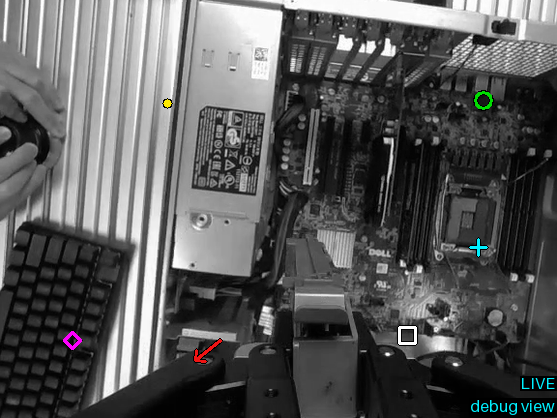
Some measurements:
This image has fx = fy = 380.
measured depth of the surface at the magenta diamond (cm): 44.7
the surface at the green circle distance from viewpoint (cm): 43.2
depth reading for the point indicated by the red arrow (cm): 10.1
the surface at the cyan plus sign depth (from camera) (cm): 45.0
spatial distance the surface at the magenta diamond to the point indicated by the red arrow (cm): 42.4
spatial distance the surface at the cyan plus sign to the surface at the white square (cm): 13.8
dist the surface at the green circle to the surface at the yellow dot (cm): 37.4
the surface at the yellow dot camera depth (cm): 46.6
